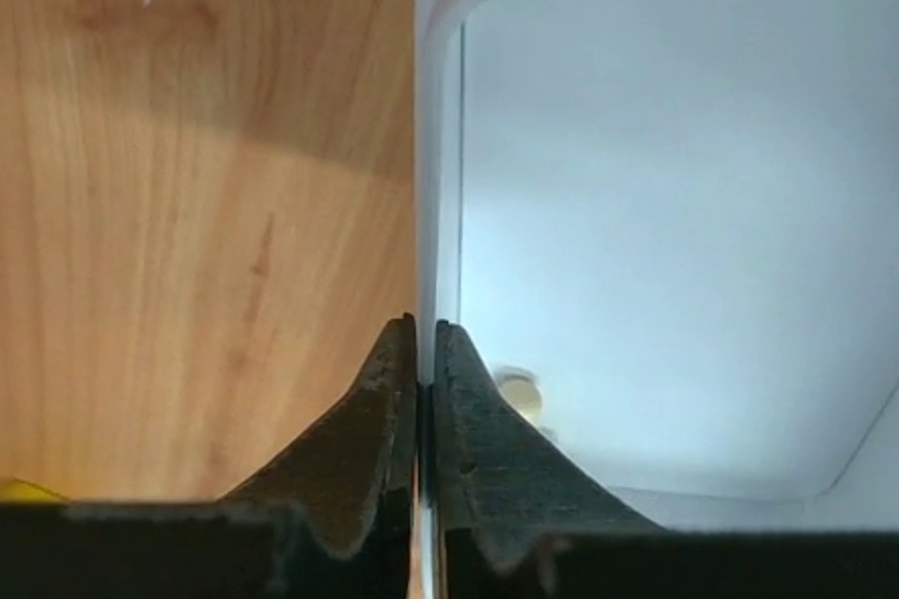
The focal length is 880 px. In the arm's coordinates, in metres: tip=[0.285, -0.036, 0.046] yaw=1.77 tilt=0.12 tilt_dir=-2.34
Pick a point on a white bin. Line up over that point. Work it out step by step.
White bin: pixel (847, 19)
Spot straight below the gripper: (439, 211)
Error right in the image: about 0.065 m
Error up in the image: about 0.044 m
Image right, in the arm's axes = (cos(yaw), sin(yaw)) = (cos(1.77), sin(1.77)) = (-0.198, 0.980)
Image up, in the arm's axes = (-sin(yaw), cos(yaw)) = (-0.980, -0.198)
Move = error right * image right + error up * image up = 0.065 * (-0.198, 0.980) + 0.044 * (-0.980, -0.198) = (-0.056, 0.055) m
Target = tip + move = (0.285, -0.036) + (-0.056, 0.055) = (0.229, 0.019) m
Length of the move = sqrt((-0.056)^2 + 0.055^2) = 0.078 m
Already lined up (within 0.02 m)? 0.078 >= 0.02, so no
